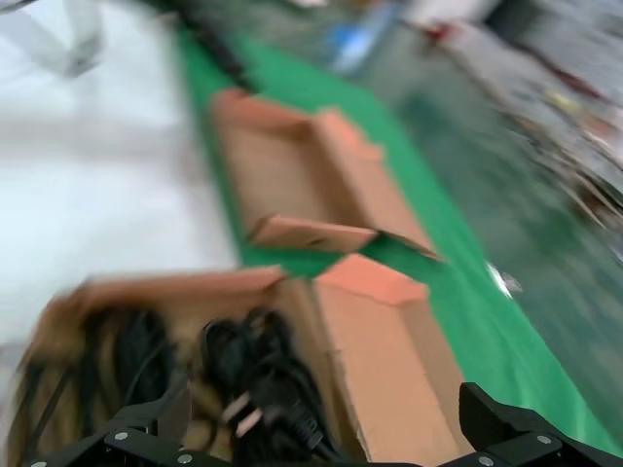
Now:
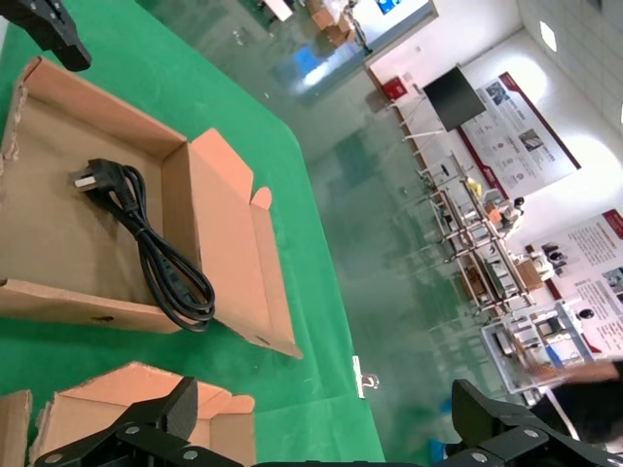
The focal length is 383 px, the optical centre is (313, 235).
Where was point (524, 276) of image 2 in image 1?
out of view
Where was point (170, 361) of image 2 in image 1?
hidden
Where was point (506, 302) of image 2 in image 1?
out of view
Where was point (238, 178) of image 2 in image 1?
[352, 139]
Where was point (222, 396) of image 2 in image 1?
[404, 282]
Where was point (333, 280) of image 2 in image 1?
[449, 206]
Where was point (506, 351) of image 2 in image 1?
out of view
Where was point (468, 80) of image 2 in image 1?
out of view
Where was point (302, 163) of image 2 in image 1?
[389, 119]
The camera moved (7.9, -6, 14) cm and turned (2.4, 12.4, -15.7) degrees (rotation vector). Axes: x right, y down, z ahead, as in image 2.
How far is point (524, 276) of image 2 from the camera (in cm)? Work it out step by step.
Same point in image 1: out of view, so can't triangulate
Depth by eye ≈ 470.0 cm
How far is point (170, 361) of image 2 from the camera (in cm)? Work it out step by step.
Same point in image 1: hidden, so can't triangulate
Depth by eye ≈ 39.2 cm
